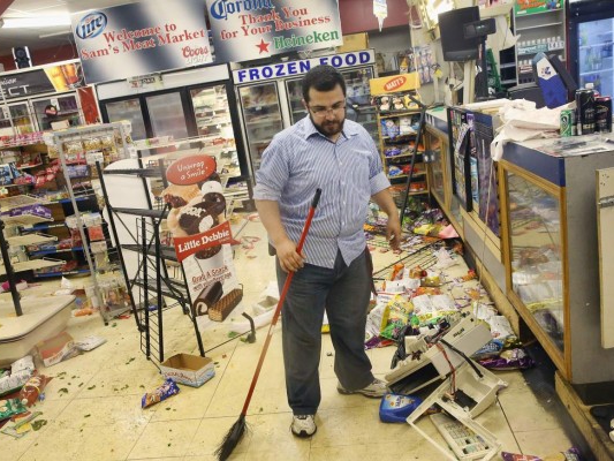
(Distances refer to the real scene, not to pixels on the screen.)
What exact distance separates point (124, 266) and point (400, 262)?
2623 millimetres

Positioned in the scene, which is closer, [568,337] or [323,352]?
[568,337]

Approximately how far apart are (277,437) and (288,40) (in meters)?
5.18

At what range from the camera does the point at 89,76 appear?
22.7 ft

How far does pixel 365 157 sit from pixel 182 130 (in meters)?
6.89

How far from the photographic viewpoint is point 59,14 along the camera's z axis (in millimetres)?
8046

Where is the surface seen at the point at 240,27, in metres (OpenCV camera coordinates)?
(-0.86, -2.61, 6.54)

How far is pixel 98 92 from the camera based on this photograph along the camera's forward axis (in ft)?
27.1

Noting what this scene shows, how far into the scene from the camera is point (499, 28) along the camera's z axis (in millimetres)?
5438

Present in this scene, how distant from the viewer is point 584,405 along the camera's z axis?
220 cm

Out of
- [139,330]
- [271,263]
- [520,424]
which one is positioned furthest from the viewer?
[271,263]

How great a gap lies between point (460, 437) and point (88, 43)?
21.8ft

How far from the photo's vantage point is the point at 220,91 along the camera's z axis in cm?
828

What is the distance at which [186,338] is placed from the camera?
428 centimetres

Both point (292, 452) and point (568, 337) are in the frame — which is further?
point (292, 452)

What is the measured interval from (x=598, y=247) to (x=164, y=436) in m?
2.47

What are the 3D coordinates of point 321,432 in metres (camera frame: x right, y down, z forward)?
(0.08, 1.10, 2.76)

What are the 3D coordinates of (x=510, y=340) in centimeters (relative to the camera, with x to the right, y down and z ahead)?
(128, 69, 318)

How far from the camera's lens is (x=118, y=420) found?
321 centimetres

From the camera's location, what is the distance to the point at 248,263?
5.98 m

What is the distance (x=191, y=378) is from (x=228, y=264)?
0.88 meters

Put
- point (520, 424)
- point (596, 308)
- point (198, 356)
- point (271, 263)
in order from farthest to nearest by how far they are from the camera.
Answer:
point (271, 263), point (198, 356), point (520, 424), point (596, 308)
